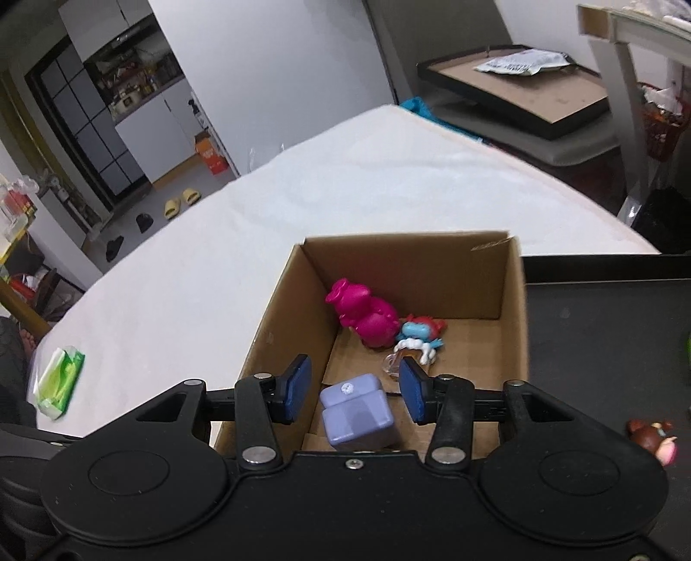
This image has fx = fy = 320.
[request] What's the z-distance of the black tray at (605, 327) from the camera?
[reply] I'd estimate 20.2cm.
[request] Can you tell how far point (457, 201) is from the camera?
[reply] Its depth is about 35.4cm.
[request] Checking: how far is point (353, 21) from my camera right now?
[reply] Point (353, 21) sits about 114.1cm away.
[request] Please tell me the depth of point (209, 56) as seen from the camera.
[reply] About 102.5cm from the camera.
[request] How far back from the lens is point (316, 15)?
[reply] That's 106.9cm.
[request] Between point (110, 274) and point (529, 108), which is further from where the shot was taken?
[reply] Point (110, 274), it's more distant.
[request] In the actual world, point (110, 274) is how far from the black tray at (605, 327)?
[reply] Just about 83.4cm.
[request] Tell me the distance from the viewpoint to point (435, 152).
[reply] Looks like 43.2cm.
